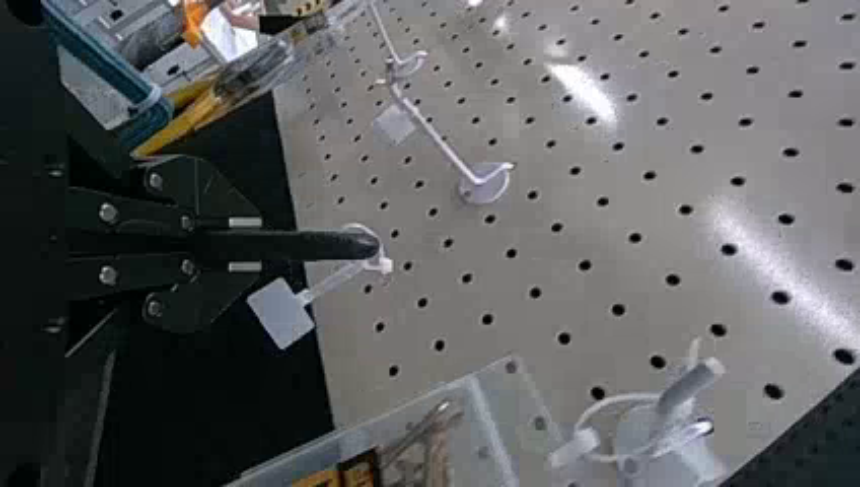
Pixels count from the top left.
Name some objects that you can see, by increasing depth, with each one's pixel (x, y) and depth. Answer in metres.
- clear plastic bin: [506, 425]; 0.205 m
- blue hose: [114, 70]; 0.232 m
- white plastic stand: [483, 183]; 0.281 m
- yellow tool: [207, 100]; 0.343 m

